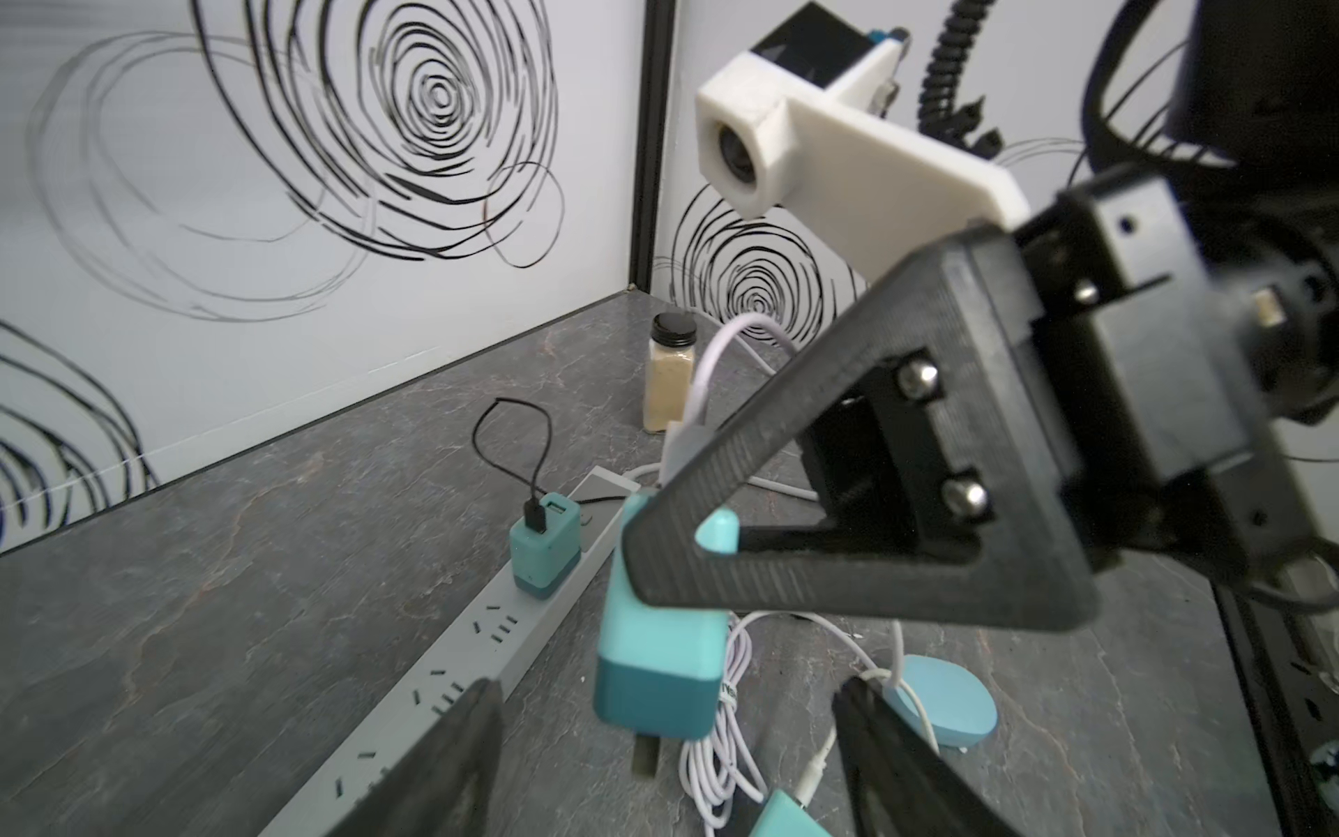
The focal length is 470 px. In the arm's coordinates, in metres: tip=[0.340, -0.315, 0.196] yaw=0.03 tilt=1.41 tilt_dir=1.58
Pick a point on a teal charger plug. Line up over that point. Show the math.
Teal charger plug: pixel (656, 652)
Where the gripper would land: (666, 688)
Gap right in the picture ≈ -0.004 m
Gap up in the picture ≈ -0.001 m
Picture right, in the arm's axes = (cos(yaw), sin(yaw)) = (cos(0.03), sin(0.03)) = (1.000, 0.030)
Picture up, in the arm's axes = (-sin(yaw), cos(yaw)) = (-0.030, 1.000)
Move = gap right · picture right + gap up · picture up = -0.004 · (1.000, 0.030) + (-0.001) · (-0.030, 1.000) = (-0.004, -0.001) m
Goal = tip + move = (0.340, -0.315) + (-0.004, -0.001) = (0.336, -0.316) m
Distance to move = √((-0.004)² + (-0.001)²) = 0.004 m
Lined up already (within 0.02 m)? 0.004 < 0.02, so yes
